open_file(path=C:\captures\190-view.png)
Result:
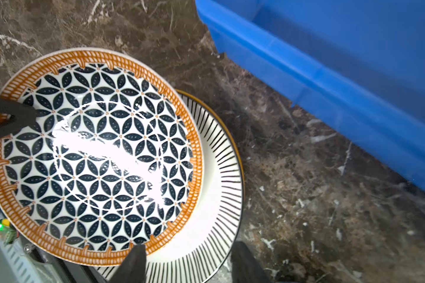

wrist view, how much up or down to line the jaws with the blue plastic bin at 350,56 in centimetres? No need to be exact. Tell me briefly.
Roughly 7cm up.
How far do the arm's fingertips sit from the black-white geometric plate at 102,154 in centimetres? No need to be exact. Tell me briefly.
Around 15cm to the black-white geometric plate at 102,154.
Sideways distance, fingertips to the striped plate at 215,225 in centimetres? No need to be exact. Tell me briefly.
From here, 3cm to the right.
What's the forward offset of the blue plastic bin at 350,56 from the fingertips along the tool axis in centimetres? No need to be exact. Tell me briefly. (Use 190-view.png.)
Close to 15cm.
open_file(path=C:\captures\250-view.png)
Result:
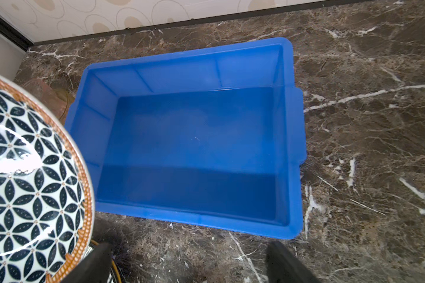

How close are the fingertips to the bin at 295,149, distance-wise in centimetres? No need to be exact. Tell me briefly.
18cm in a straight line.
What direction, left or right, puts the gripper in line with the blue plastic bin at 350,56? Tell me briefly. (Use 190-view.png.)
Right, judging by the image.
